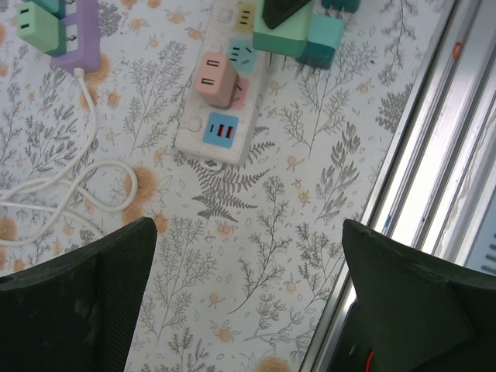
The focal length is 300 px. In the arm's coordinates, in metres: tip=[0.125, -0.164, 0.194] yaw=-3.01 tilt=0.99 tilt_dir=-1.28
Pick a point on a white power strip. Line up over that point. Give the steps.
White power strip: at (229, 30)
Spot straight below the gripper: (290, 220)
Error right in the picture ≈ -0.058 m
Error up in the picture ≈ 0.206 m
Picture right, in the arm's axes = (cos(yaw), sin(yaw)) = (cos(-3.01), sin(-3.01)) = (-0.991, -0.131)
Picture up, in the arm's axes = (-sin(yaw), cos(yaw)) = (0.131, -0.991)
Move = error right × picture right + error up × picture up = -0.058 × (-0.991, -0.131) + 0.206 × (0.131, -0.991) = (0.084, -0.197) m
New position = tip + move = (0.125, -0.164) + (0.084, -0.197) = (0.209, -0.361) m
Distance to move = √(0.084² + (-0.197)²) = 0.214 m
Lined up already (within 0.02 m)? 0.214 ≥ 0.02, so no
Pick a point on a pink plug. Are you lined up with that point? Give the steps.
Pink plug: at (218, 77)
Spot straight below the gripper: (290, 220)
Error right in the picture ≈ -0.055 m
Error up in the picture ≈ 0.132 m
Picture right, in the arm's axes = (cos(yaw), sin(yaw)) = (cos(-3.01), sin(-3.01)) = (-0.991, -0.131)
Picture up, in the arm's axes = (-sin(yaw), cos(yaw)) = (0.131, -0.991)
Move = error right × picture right + error up × picture up = -0.055 × (-0.991, -0.131) + 0.132 × (0.131, -0.991) = (0.072, -0.124) m
New position = tip + move = (0.125, -0.164) + (0.072, -0.124) = (0.197, -0.288) m
Distance to move = √(0.072² + (-0.124)²) = 0.143 m
Lined up (within 0.02 m)? 0.143 ≥ 0.02, so no
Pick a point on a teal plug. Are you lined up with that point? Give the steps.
Teal plug: at (40, 29)
Spot straight below the gripper: (290, 220)
Error right in the picture ≈ -0.273 m
Error up in the picture ≈ 0.219 m
Picture right, in the arm's axes = (cos(yaw), sin(yaw)) = (cos(-3.01), sin(-3.01)) = (-0.991, -0.131)
Picture up, in the arm's axes = (-sin(yaw), cos(yaw)) = (0.131, -0.991)
Move = error right × picture right + error up × picture up = -0.273 × (-0.991, -0.131) + 0.219 × (0.131, -0.991) = (0.299, -0.181) m
New position = tip + move = (0.125, -0.164) + (0.299, -0.181) = (0.424, -0.345) m
Distance to move = √(0.299² + (-0.181)²) = 0.350 m
Lined up (within 0.02 m)? 0.350 ≥ 0.02, so no
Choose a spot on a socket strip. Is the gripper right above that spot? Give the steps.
Socket strip: at (80, 21)
Spot straight below the gripper: (290, 220)
Error right in the picture ≈ -0.255 m
Error up in the picture ≈ 0.250 m
Picture right, in the arm's axes = (cos(yaw), sin(yaw)) = (cos(-3.01), sin(-3.01)) = (-0.991, -0.131)
Picture up, in the arm's axes = (-sin(yaw), cos(yaw)) = (0.131, -0.991)
Move = error right × picture right + error up × picture up = -0.255 × (-0.991, -0.131) + 0.250 × (0.131, -0.991) = (0.285, -0.214) m
New position = tip + move = (0.125, -0.164) + (0.285, -0.214) = (0.410, -0.378) m
Distance to move = √(0.285² + (-0.214)²) = 0.356 m
Lined up (within 0.02 m)? 0.356 ≥ 0.02, so no
